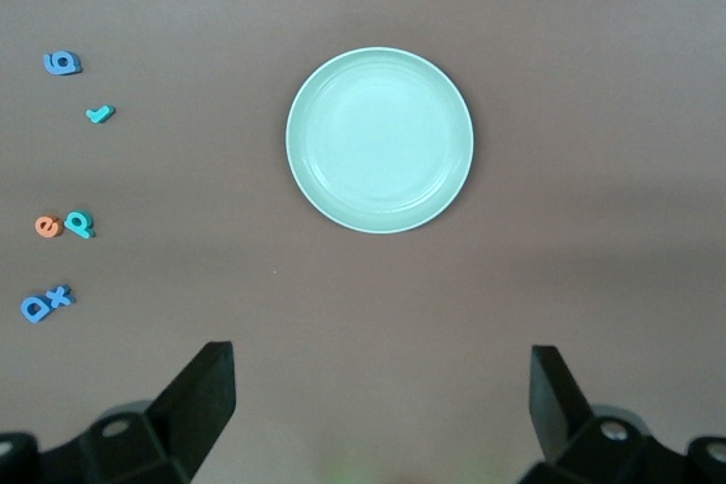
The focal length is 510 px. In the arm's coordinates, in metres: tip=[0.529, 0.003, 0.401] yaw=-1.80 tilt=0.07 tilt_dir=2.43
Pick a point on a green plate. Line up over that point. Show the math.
Green plate: at (378, 138)
Going straight down, the gripper lands at: (419, 161)
Error right in the picture ≈ -0.044 m
Error up in the picture ≈ 0.026 m
Picture right, in the arm's axes = (cos(yaw), sin(yaw)) = (cos(-1.80), sin(-1.80)) = (-0.227, -0.974)
Picture up, in the arm's axes = (-sin(yaw), cos(yaw)) = (0.974, -0.227)
Move = error right × picture right + error up × picture up = -0.044 × (-0.227, -0.974) + 0.026 × (0.974, -0.227) = (0.035, 0.037) m
Goal = tip + move = (0.529, 0.003) + (0.035, 0.037) = (0.564, 0.040) m
Length of the move = √(0.035² + 0.037²) = 0.051 m
Lined up to begin with (within 0.02 m)? 0.051 ≥ 0.02, so no
